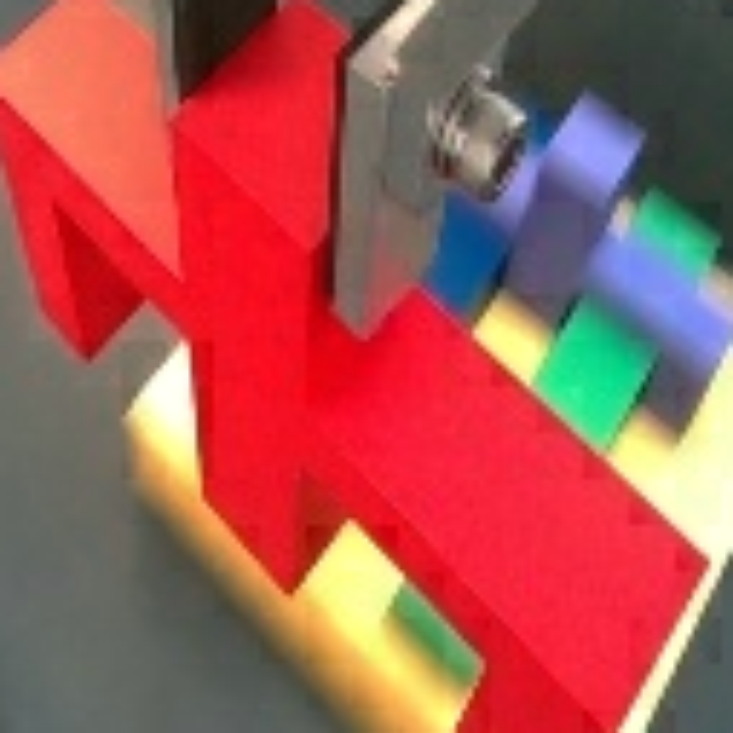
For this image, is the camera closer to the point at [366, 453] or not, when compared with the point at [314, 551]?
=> yep
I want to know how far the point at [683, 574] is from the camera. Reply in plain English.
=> 6.3 inches or so.
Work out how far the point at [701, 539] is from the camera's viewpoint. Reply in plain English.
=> 15.9 inches.
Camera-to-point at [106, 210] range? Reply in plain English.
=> Looks like 7.2 inches.
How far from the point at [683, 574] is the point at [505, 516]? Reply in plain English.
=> Looks like 1.2 inches.
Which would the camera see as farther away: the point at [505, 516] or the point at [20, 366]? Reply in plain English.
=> It's the point at [20, 366].
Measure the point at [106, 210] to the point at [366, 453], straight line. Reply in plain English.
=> Around 2.7 inches.
